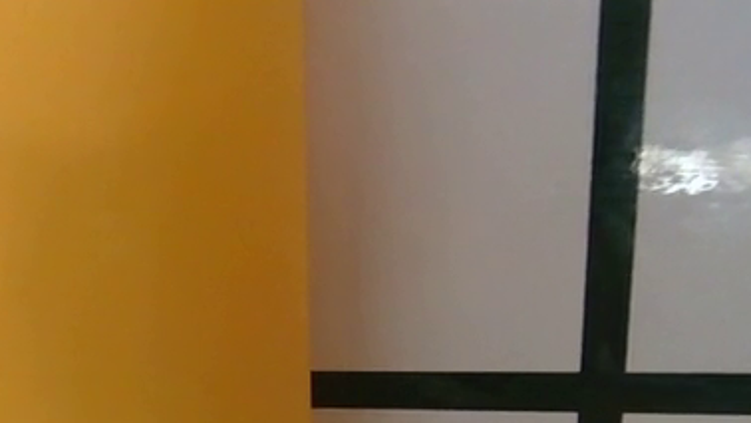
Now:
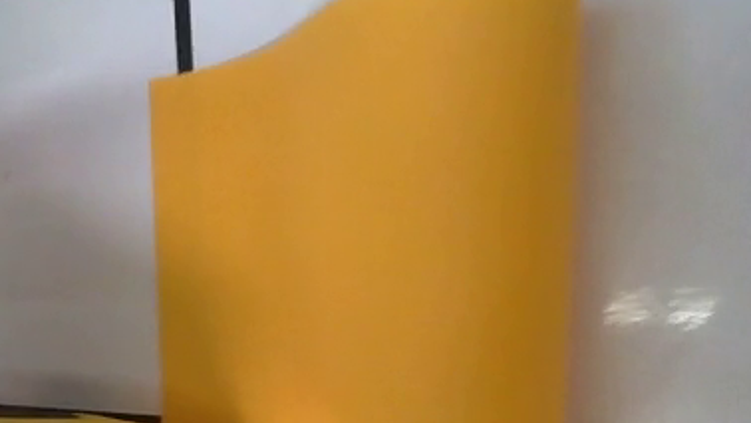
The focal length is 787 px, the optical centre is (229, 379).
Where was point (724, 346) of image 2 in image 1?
[504, 182]
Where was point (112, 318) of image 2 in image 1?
out of view
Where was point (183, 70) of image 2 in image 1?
out of view
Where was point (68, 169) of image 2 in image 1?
out of view
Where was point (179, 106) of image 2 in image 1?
out of view
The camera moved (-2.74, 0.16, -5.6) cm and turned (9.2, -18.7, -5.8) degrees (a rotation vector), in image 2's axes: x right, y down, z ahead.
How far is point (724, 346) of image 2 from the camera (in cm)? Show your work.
Same point in image 1: (504, 182)
Lens distortion: small
Without the rotation = (504, 182) rotated by (-9.2, 18.7, 5.8) degrees = (846, 336)
Shift in x = 846 − 724 = 122 px
Pixels from centre = 846 − 229 = 617 px
Depth = (focal length × move right − pixels from centre × move ahead) ÷ shift = (787 × (-2.74) − 617 × (-5.6)) ÷ 122 = (-2156.38 − (-3455.2)) ÷ 122 = 1298.82 ÷ 122 = 10.6 cm
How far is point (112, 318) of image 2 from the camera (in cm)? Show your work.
Same point in image 1: out of view, so can't triangulate
Estimated depth ≈ 17.4 cm
